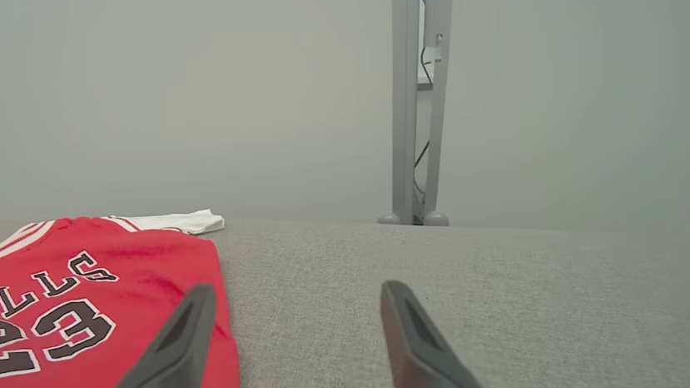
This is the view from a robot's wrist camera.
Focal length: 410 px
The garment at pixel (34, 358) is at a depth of 20.9 centimeters.
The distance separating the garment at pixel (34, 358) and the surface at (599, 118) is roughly 67.6 centimeters.
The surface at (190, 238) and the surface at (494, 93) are 46.5 centimeters apart.
